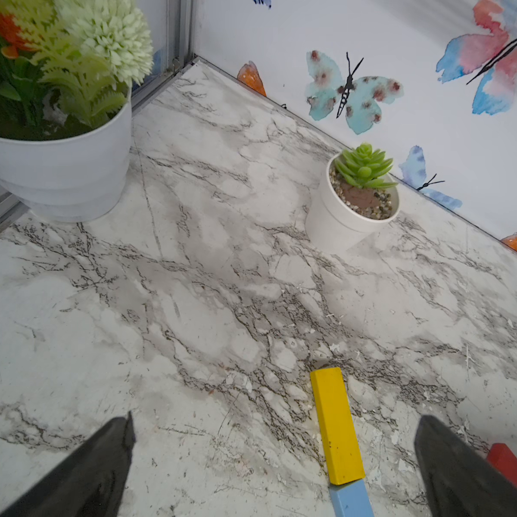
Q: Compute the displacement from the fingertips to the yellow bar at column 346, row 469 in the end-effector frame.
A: right by 7.0 cm, down by 18.2 cm, forward by 9.0 cm
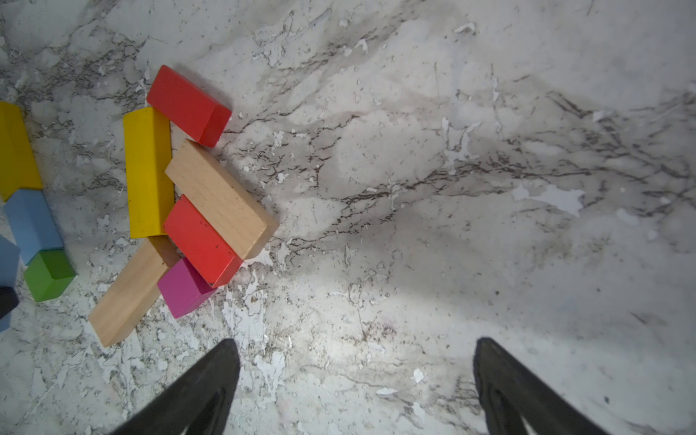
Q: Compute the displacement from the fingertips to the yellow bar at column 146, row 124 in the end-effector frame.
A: left by 15.6 cm, up by 6.3 cm, forward by 13.1 cm
